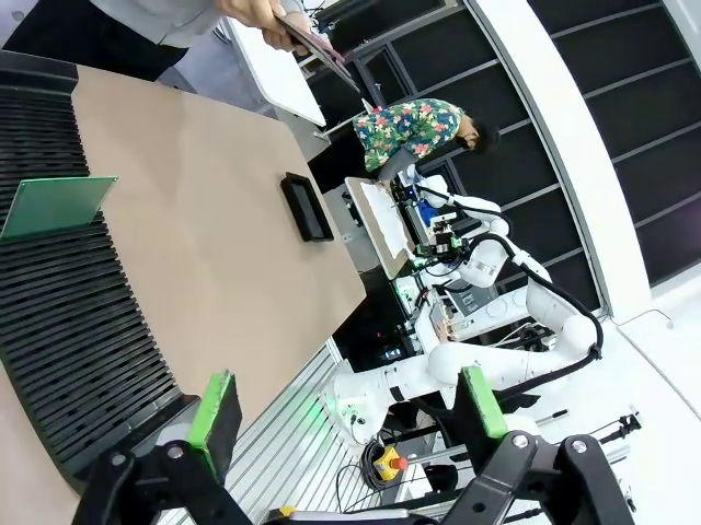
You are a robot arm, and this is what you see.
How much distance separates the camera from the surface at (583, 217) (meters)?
Around 4.044 m.

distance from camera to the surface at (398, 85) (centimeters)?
Around 452.3 cm.

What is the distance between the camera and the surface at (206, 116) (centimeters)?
Around 73.1 cm.

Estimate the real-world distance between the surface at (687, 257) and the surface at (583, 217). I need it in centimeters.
Around 180.5 cm.

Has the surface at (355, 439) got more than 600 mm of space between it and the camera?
Yes.

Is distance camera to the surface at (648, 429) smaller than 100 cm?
No.

